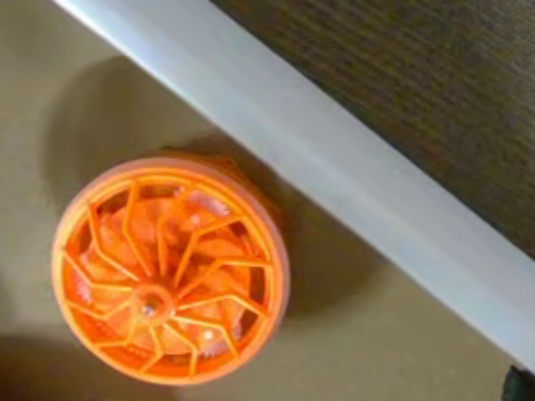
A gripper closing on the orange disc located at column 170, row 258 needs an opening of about 5.2 cm.
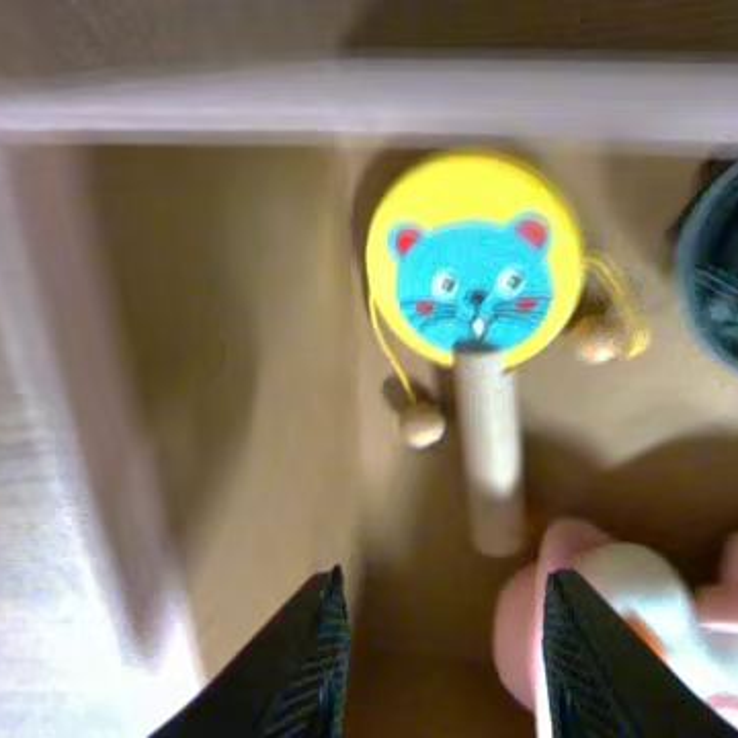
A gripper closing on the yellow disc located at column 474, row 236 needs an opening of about 4.9 cm.
